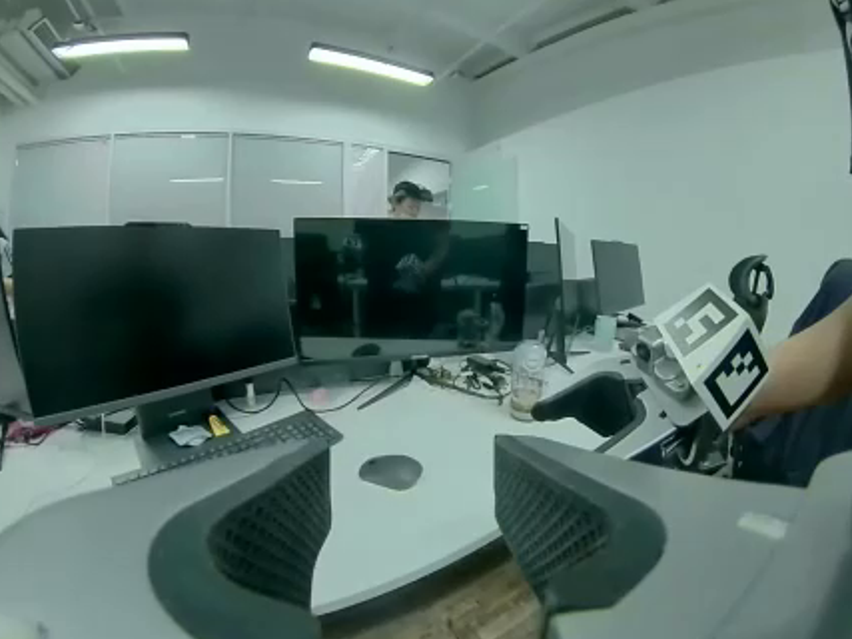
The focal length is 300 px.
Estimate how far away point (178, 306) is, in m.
0.487
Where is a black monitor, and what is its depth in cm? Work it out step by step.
Pixel: (384, 288)
Edges: (298, 289), (523, 289)
Apparent span = 523 - 298 = 225 px
Actual span ≈ 60.6 cm
Depth = focal length * actual span / apparent span = 300 * 60.6 / 225 = 80.8 cm
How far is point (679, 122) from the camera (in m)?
1.836
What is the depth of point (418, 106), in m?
3.459
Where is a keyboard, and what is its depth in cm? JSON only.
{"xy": [304, 426], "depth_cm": 58.4}
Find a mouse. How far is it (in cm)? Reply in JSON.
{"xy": [398, 472], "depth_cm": 46.8}
